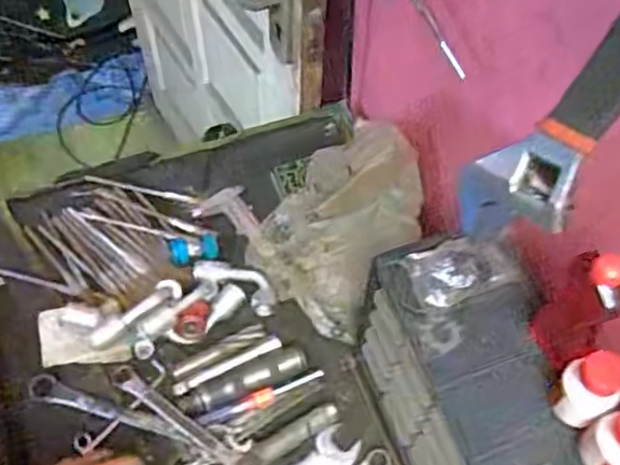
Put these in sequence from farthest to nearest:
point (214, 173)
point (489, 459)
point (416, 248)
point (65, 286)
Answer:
point (214, 173) → point (65, 286) → point (416, 248) → point (489, 459)

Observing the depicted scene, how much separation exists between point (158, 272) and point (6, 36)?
1.333 metres

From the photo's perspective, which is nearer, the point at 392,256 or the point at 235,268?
the point at 392,256

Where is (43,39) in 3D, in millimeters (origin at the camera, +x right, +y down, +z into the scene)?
(-713, -518, 1816)

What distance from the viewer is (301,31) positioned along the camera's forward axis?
0.809 meters

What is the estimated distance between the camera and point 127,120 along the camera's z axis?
1.804 m

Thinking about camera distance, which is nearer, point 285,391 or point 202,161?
point 285,391

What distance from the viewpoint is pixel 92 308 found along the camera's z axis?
738mm

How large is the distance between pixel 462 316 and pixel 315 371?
21.0 cm

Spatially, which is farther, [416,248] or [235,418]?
[235,418]

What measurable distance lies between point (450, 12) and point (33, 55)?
1534mm

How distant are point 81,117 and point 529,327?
62.22 inches

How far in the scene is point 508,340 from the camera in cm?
51.7

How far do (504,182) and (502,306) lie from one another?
0.227 meters

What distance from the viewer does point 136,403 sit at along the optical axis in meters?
0.684

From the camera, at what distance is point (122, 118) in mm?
1810

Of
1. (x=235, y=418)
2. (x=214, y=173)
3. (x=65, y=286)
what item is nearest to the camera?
(x=235, y=418)

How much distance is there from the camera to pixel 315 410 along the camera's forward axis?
26.83 inches

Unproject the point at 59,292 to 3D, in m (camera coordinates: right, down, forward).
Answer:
(-0.280, 0.067, 0.758)

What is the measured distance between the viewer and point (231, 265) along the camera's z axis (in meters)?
0.764

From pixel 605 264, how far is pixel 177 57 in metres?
1.207

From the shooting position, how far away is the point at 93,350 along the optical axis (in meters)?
0.707

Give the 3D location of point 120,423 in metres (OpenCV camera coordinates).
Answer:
(-0.191, 0.192, 0.677)
